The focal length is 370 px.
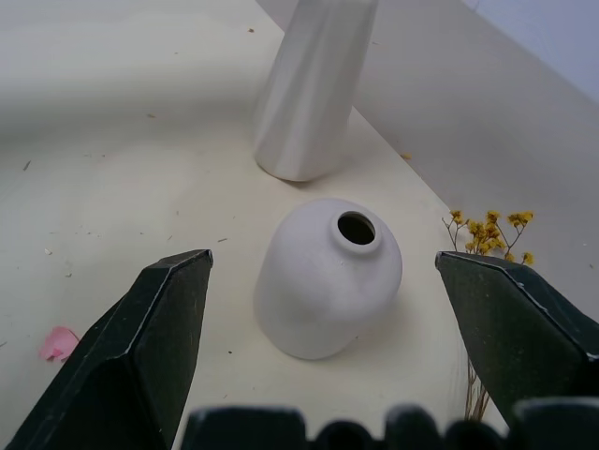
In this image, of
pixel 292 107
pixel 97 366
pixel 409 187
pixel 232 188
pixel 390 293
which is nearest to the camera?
pixel 97 366

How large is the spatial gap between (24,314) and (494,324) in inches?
9.55

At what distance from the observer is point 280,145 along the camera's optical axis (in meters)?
0.285

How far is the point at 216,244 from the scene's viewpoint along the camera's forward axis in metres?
0.277

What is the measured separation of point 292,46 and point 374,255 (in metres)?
0.146

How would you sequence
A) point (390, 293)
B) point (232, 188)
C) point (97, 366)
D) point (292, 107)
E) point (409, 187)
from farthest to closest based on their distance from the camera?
point (409, 187), point (232, 188), point (292, 107), point (390, 293), point (97, 366)

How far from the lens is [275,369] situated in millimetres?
235

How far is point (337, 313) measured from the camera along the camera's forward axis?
0.185m

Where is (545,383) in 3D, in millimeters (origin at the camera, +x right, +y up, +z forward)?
(45, -28, 65)

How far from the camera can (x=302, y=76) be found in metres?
0.242

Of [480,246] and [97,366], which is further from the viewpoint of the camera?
[480,246]

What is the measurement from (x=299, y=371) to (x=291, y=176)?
0.151 m

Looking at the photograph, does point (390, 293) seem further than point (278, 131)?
No

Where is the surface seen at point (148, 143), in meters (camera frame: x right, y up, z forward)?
(-0.124, 0.068, 0.311)

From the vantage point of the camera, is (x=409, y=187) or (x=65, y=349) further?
(x=409, y=187)

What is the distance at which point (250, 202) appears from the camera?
0.309m

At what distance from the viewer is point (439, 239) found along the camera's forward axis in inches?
13.43

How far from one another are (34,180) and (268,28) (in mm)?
342

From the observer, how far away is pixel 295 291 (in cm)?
18.7

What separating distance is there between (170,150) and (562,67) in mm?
586

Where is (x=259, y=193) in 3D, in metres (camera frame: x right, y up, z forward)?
(-0.030, 0.027, 0.317)

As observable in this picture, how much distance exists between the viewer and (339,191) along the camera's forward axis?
34.5 centimetres

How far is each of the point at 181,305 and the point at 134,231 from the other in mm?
205
